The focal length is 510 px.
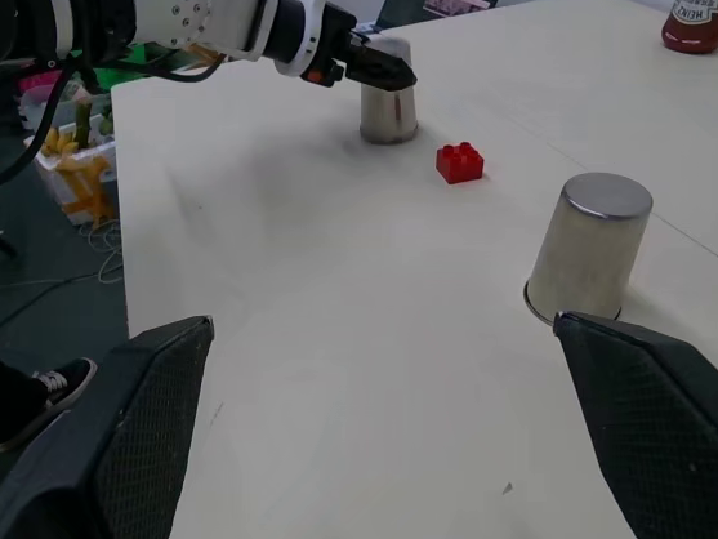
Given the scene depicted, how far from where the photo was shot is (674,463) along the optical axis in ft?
0.229

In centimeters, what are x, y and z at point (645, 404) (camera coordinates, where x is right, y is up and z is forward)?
(4.2, -2.0, 7.6)

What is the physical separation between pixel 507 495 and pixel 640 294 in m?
0.172

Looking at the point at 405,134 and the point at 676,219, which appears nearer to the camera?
the point at 676,219

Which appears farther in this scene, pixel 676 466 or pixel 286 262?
pixel 286 262

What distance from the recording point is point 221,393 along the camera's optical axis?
0.938 feet

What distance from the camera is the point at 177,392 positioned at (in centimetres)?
8.0

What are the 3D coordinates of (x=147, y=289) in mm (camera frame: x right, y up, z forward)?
(-152, -14, 358)

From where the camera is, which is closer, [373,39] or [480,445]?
[480,445]

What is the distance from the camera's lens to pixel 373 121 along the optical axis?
491mm

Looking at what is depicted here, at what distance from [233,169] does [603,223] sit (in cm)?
32.6

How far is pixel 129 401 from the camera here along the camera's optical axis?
64 millimetres

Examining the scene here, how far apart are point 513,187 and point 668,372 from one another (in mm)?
379

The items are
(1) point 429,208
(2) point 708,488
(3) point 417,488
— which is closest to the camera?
(2) point 708,488

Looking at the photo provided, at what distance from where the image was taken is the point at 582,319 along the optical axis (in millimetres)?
98

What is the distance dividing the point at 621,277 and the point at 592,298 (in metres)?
0.019

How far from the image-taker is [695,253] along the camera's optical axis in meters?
0.357

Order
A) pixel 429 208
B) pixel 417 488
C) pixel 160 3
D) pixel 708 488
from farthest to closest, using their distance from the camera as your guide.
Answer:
pixel 429 208 > pixel 160 3 > pixel 417 488 > pixel 708 488

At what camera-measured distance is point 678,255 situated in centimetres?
35.5

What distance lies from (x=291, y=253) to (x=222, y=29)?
17.2cm

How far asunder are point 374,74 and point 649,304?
0.286 meters

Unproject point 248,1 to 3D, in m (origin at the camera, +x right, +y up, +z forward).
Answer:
(-0.082, 0.197, 0.375)

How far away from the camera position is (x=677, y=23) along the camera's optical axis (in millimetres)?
639
